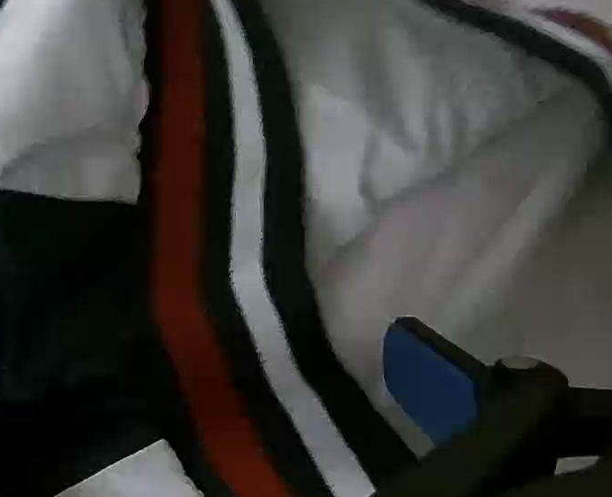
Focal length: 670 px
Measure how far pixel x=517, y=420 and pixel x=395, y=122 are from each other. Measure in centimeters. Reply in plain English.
Taking depth into account, pixel x=517, y=420 and pixel x=395, y=122 are 9.7 cm apart.
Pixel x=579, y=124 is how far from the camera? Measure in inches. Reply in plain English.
From the lens, pixel x=579, y=124 is about 6.8 in away.
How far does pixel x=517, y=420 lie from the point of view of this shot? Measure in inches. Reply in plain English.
From where the picture was taken, pixel x=517, y=420 is about 3.4 in away.
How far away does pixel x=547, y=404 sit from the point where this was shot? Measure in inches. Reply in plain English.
Measured from the camera, pixel x=547, y=404 is 3.5 in away.
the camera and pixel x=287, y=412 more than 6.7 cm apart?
yes
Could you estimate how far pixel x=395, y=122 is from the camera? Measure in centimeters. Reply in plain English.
Seen from the camera, pixel x=395, y=122 lies at a depth of 16.6 cm.
